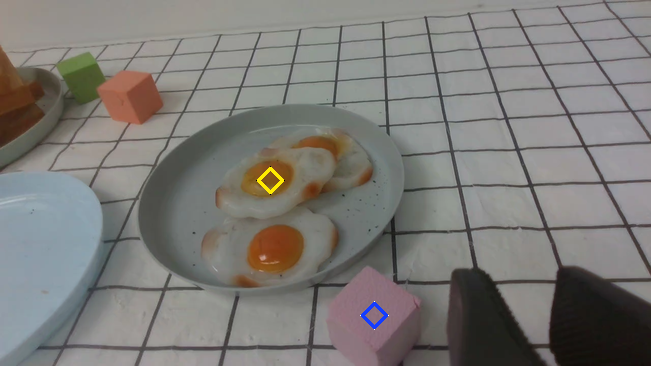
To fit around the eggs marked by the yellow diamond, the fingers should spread 88 millimetres.
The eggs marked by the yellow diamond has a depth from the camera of 325 millimetres.
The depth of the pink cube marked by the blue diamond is 222 millimetres.
